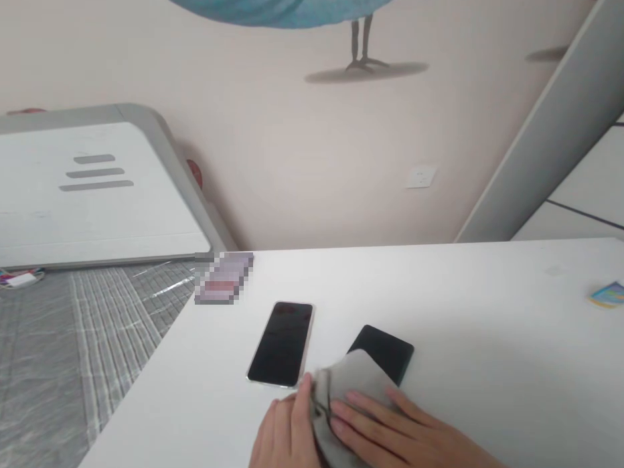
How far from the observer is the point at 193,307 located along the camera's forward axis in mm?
390

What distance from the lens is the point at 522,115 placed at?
835 millimetres

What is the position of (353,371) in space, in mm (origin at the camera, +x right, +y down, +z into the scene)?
(53, 234, 265)

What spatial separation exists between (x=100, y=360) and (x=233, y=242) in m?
0.54

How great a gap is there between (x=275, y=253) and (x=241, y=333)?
0.832 ft

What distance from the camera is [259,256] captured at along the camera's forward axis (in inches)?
20.60

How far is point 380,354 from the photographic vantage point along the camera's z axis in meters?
0.28

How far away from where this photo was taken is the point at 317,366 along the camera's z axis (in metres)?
0.29

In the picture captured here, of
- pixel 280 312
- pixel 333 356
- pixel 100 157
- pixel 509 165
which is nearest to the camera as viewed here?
pixel 333 356

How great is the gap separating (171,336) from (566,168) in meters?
1.05

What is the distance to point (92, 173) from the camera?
1.866 feet

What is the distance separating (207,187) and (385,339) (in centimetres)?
76.3

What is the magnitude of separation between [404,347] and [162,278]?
783 millimetres

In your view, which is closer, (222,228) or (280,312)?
(280,312)

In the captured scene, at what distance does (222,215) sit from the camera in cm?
77.7

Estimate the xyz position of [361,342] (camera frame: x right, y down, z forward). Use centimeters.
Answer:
(7.0, 20.7, 29.9)

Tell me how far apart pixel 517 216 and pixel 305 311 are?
842 mm

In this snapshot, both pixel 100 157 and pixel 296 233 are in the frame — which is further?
pixel 296 233

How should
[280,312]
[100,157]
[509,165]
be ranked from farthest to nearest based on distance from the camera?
[509,165] > [100,157] > [280,312]

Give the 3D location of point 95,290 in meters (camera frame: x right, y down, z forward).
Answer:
(-0.744, 0.258, 0.700)

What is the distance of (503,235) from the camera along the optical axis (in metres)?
0.80

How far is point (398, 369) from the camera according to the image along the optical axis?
10.47 inches
